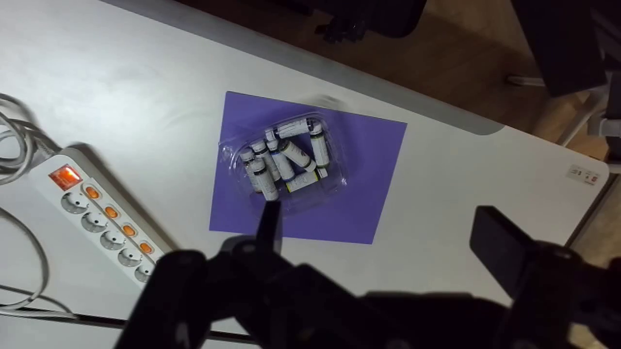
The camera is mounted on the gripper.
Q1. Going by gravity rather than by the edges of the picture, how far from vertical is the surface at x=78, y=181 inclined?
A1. 87 deg

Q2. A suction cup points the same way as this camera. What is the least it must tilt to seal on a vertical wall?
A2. 65 deg

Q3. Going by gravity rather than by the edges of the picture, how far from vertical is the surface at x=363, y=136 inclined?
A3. 90 deg

